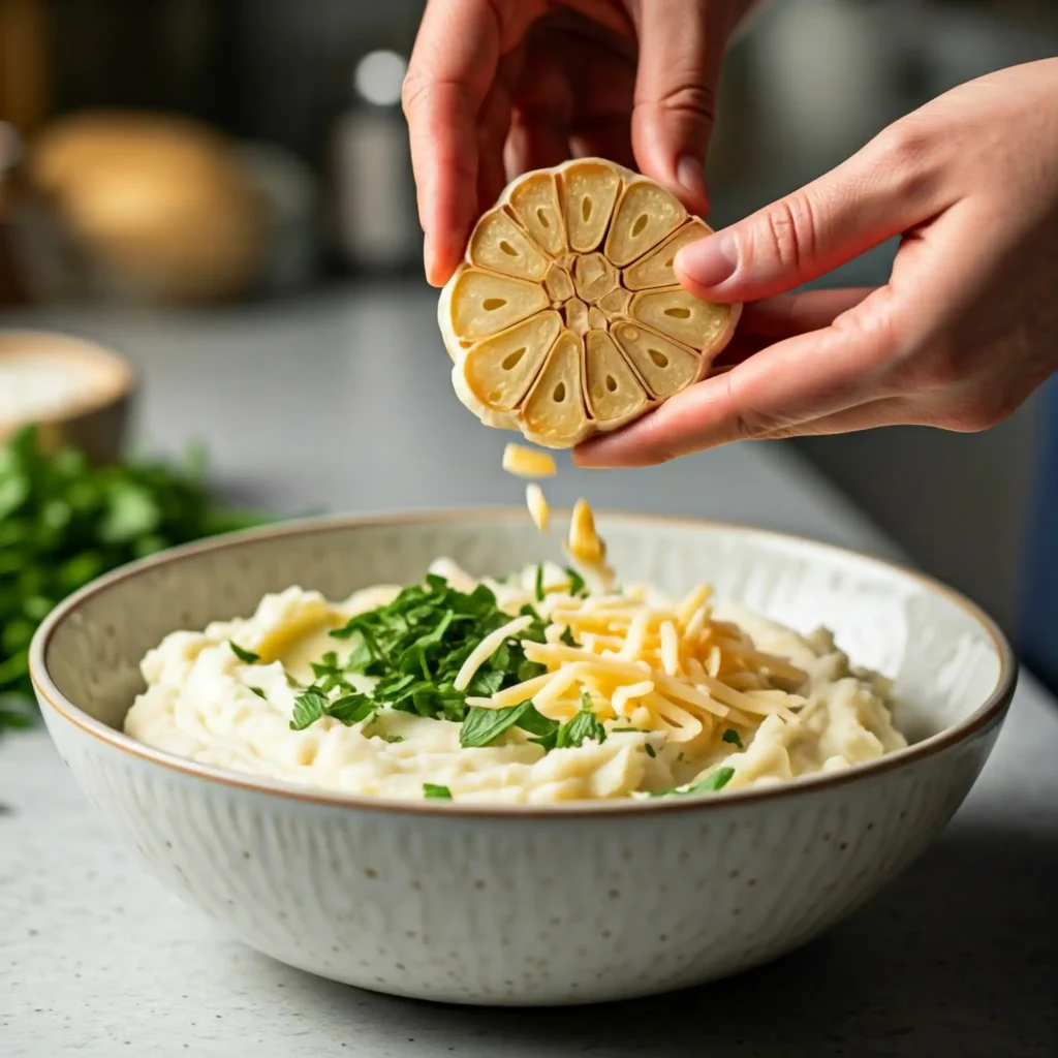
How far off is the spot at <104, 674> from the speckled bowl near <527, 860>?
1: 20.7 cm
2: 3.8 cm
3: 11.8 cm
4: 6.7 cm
1
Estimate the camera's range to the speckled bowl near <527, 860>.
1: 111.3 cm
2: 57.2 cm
2
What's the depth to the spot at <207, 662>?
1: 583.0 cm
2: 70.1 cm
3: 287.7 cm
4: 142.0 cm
2
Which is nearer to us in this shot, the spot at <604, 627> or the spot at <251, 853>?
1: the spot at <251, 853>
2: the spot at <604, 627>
1
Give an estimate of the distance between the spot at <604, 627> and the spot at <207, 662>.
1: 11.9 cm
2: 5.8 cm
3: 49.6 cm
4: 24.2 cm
1
